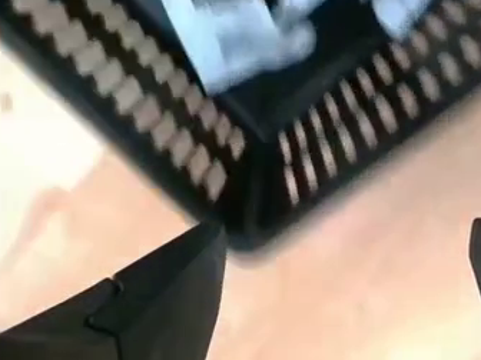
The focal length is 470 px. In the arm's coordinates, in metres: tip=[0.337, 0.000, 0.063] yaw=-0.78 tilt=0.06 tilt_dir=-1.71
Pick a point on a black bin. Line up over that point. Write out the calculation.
Black bin: pixel (269, 163)
Going straight down, the gripper lands at: (339, 201)
Offset right in the picture ≈ -0.020 m
Offset up in the picture ≈ -0.001 m
Picture right, in the arm's axes = (cos(yaw), sin(yaw)) = (cos(-0.78), sin(-0.78)) = (0.711, -0.703)
Picture up, in the arm's axes = (-sin(yaw), cos(yaw)) = (0.703, 0.711)
Move = offset right × picture right + offset up × picture up = -0.020 × (0.711, -0.703) + (-0.001) × (0.703, 0.711) = (-0.015, 0.013) m
Goal = tip + move = (0.337, 0.000) + (-0.015, 0.013) = (0.322, 0.013) m
Distance to move = √((-0.015)² + 0.013²) = 0.01985 m
Already lined up (within 0.02 m)? 0.01985 < 0.02, so yes
